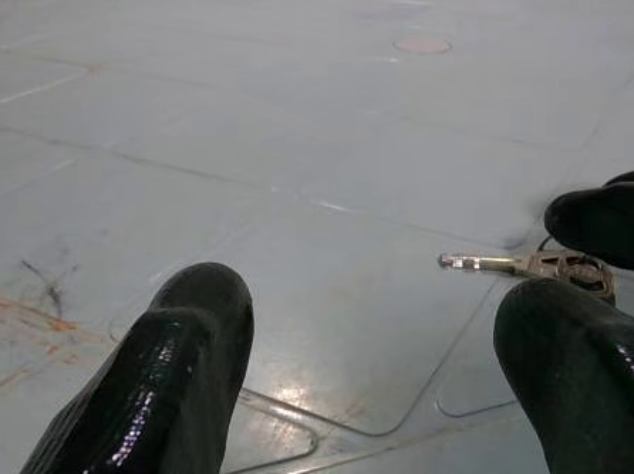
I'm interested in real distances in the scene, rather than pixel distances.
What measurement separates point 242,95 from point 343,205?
6.40 inches

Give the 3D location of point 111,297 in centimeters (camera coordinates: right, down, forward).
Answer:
(-7.7, 2.3, 21.9)

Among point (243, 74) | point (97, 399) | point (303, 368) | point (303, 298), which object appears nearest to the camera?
point (97, 399)

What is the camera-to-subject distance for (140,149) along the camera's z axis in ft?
1.071

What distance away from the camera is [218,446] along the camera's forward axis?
8.7 cm

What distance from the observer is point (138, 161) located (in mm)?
314

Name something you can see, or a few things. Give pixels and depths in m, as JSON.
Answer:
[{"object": "keys", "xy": [535, 264], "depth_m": 0.227}]

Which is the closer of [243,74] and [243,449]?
[243,449]

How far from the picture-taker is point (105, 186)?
0.958 feet

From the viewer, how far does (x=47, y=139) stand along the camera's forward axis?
0.339m

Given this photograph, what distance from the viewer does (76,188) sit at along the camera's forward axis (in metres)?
0.291

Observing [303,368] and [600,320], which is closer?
[600,320]

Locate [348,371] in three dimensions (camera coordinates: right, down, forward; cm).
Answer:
(1.1, 4.4, 18.7)

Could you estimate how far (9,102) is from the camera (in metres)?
0.390

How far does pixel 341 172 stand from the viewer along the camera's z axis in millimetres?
301

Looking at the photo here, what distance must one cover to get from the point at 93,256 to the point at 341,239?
4.07 inches

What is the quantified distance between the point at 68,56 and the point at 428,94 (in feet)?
0.963

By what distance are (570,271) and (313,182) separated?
0.129m
